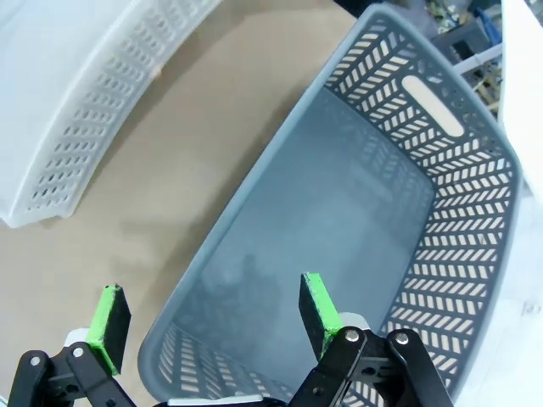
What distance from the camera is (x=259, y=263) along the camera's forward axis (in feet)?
0.858

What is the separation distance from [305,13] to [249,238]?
27.4 centimetres

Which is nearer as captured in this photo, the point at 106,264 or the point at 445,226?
the point at 106,264

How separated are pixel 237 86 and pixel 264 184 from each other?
10.0 centimetres

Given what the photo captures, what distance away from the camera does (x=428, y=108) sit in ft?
0.843

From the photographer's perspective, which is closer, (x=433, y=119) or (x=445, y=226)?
(x=433, y=119)

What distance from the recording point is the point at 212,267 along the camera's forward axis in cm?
24.8

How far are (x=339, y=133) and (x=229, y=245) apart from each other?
159 millimetres

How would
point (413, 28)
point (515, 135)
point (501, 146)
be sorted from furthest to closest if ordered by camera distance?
point (515, 135) > point (501, 146) > point (413, 28)

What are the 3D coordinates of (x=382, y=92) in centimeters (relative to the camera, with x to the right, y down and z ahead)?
(10.9, -11.5, 27.3)

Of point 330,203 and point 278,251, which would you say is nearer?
point 278,251

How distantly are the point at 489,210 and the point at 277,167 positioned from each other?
0.702 feet

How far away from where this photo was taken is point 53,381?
0.072 m

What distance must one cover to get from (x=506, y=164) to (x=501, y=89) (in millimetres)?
426

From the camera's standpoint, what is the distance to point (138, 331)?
0.735 feet

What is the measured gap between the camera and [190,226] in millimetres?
249

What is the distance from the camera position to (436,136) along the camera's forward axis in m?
0.280

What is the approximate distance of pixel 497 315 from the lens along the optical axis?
1006 millimetres

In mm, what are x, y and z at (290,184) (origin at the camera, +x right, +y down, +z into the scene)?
(18, -24, 279)

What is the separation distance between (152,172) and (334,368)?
8.50 inches

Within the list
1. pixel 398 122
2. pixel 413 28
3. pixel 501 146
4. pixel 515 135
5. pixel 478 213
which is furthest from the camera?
pixel 515 135

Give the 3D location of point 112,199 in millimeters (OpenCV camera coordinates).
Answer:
(-131, -9, 230)

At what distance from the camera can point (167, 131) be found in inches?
9.90
